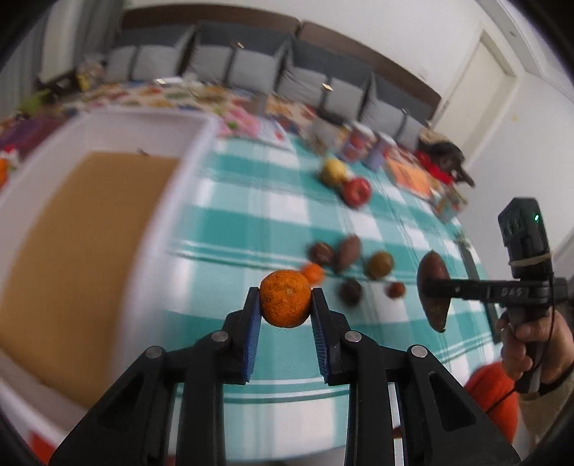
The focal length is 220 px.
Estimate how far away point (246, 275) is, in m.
0.292
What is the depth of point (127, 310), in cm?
12.5
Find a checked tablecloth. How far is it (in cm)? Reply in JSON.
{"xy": [250, 200], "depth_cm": 38.4}
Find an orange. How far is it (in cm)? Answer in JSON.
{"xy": [285, 304], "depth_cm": 10.8}
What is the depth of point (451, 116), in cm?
156.6
